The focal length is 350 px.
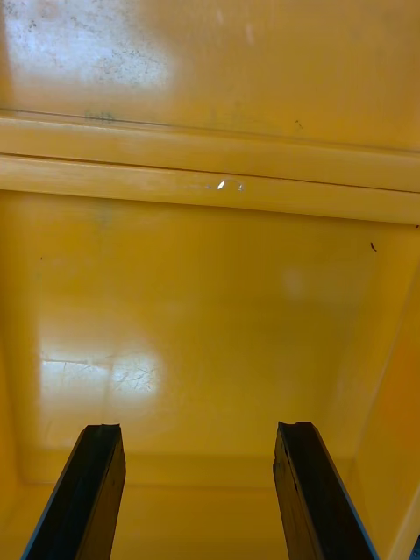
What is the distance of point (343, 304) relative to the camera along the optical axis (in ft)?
0.852

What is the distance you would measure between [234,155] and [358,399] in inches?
9.47

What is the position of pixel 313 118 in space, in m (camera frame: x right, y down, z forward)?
(0.063, -0.099, 0.208)

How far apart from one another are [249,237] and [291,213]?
70 millimetres

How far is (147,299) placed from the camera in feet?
0.811

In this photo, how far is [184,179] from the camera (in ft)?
0.509

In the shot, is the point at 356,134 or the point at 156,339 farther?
the point at 156,339

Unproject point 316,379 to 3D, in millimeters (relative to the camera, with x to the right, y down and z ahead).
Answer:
(87, 82, 285)

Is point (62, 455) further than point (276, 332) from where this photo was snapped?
Yes

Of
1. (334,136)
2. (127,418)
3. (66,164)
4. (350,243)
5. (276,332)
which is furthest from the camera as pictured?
(127,418)

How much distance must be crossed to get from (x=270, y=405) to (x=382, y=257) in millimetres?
148

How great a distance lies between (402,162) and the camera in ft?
0.518

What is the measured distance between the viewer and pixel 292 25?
7.46 inches

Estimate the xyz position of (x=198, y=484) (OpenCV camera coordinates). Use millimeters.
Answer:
(-11, 189, 321)

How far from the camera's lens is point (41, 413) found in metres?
0.280

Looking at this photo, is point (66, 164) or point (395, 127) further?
point (395, 127)

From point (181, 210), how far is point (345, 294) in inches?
5.31

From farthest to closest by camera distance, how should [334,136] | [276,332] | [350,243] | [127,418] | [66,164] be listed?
[127,418] > [276,332] > [350,243] > [334,136] > [66,164]

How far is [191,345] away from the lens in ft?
0.867

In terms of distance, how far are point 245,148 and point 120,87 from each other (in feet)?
0.317

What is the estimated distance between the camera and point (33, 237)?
0.224 metres

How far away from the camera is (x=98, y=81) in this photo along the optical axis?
193 mm

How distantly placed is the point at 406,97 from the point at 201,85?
0.125 m
